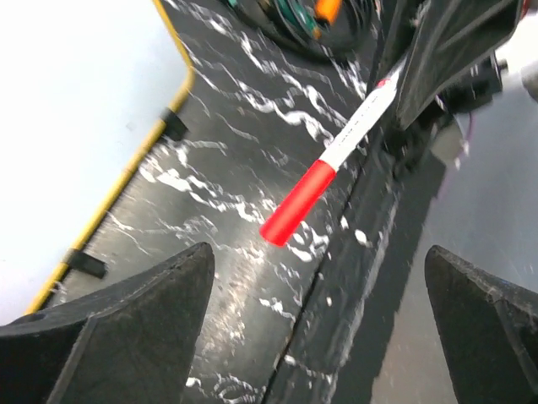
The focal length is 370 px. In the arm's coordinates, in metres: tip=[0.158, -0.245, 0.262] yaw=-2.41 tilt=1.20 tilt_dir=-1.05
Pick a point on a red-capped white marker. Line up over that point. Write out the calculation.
Red-capped white marker: pixel (284, 221)
Spot straight below the gripper: (199, 281)
Error right in the image ≈ -0.012 m, ignoring height (the point only appears right of the landing spot because of the viewpoint)
Error up in the image ≈ 0.011 m
Image right, in the arm's axes = (cos(yaw), sin(yaw)) = (cos(-2.41), sin(-2.41)) = (-0.744, -0.668)
Image up, in the arm's axes = (-sin(yaw), cos(yaw)) = (0.668, -0.744)
Move = error right * image right + error up * image up = -0.012 * (-0.744, -0.668) + 0.011 * (0.668, -0.744) = (0.016, 0.000) m
Target = tip + move = (0.158, -0.245) + (0.016, 0.000) = (0.174, -0.245) m
Length of the move = sqrt(0.016^2 + 0.000^2) = 0.016 m
Already lined up (within 0.02 m)? 0.016 < 0.02, so yes
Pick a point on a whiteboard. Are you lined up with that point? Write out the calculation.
Whiteboard: pixel (83, 73)
Spot straight below the gripper: (199, 281)
Error right in the image ≈ -0.113 m
Error up in the image ≈ 0.140 m
Image right, in the arm's axes = (cos(yaw), sin(yaw)) = (cos(-2.41), sin(-2.41)) = (-0.744, -0.668)
Image up, in the arm's axes = (-sin(yaw), cos(yaw)) = (0.668, -0.744)
Move = error right * image right + error up * image up = -0.113 * (-0.744, -0.668) + 0.140 * (0.668, -0.744) = (0.178, -0.029) m
Target = tip + move = (0.158, -0.245) + (0.178, -0.029) = (0.336, -0.274) m
Length of the move = sqrt(0.178^2 + (-0.029)^2) = 0.180 m
Lined up (within 0.02 m)? 0.180 >= 0.02, so no
